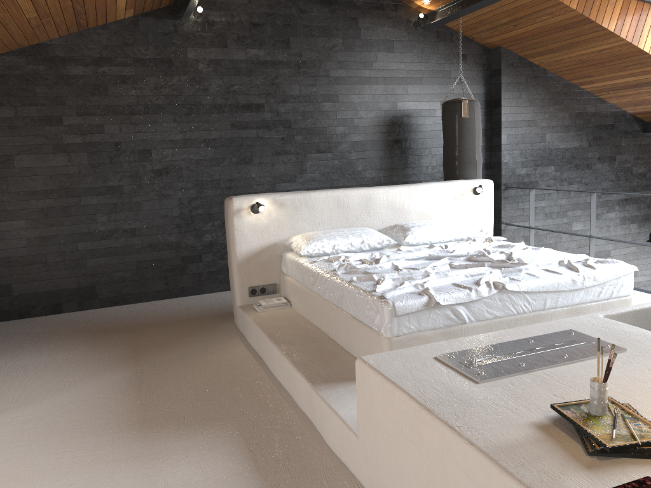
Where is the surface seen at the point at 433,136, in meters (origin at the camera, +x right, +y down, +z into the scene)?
(1.33, -1.30, 6.92)

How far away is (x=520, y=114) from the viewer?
7.11 metres

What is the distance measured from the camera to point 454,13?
6.01 meters

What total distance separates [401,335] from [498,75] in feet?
16.4

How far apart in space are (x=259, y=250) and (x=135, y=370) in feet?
4.54

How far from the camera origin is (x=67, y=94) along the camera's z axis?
5332 millimetres

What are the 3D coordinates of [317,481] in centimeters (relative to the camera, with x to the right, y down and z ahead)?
(-4, 105, 249)

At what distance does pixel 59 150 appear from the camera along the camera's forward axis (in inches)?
211

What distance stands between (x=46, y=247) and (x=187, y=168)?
155cm

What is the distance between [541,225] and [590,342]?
5407 millimetres

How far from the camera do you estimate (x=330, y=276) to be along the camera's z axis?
3.77 metres

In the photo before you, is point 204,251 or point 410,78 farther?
point 410,78

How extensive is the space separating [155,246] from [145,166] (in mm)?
821

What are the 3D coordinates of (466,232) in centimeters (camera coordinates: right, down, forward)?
(123, -9, 489)

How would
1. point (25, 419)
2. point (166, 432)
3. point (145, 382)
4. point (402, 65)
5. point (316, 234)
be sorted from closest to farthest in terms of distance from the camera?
point (166, 432), point (25, 419), point (145, 382), point (316, 234), point (402, 65)

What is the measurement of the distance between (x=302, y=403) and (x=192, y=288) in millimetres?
3152

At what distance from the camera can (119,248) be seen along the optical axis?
5684 mm

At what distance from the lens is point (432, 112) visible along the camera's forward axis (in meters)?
6.87

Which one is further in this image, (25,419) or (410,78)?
(410,78)

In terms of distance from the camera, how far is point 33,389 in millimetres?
3687

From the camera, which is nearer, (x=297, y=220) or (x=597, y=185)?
(x=297, y=220)

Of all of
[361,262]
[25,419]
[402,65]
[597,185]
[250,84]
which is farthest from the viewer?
[597,185]

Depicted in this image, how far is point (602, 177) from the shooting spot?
7715 millimetres
